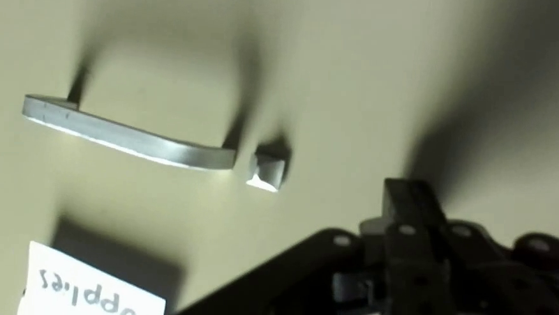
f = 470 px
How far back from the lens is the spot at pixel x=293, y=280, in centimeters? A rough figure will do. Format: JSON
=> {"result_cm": 10}
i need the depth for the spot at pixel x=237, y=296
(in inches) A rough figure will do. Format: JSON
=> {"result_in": 4}
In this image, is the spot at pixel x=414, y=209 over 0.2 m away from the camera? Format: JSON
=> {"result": false}
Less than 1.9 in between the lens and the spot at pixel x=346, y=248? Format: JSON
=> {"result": false}
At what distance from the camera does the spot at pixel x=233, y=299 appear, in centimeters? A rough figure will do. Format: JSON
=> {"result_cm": 10}
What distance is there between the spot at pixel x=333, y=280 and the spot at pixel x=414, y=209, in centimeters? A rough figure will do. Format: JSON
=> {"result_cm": 4}
